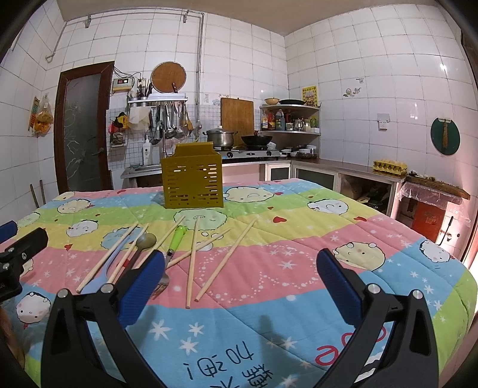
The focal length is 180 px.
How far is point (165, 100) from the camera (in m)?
1.490
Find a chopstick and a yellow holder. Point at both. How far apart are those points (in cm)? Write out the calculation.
Chopstick: pixel (213, 276), depth ≈ 20.1 cm
Yellow holder: pixel (193, 171), depth ≈ 43.1 cm
Difference across the image ≈ 17.3 cm
Depth difference = 43.1 - 20.1 = 23.0 cm
Distance = √(difference across the image² + depth difference²) = √(17.3² + 23.0²) = 28.8 cm
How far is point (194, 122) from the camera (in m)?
1.742
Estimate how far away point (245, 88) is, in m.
1.950
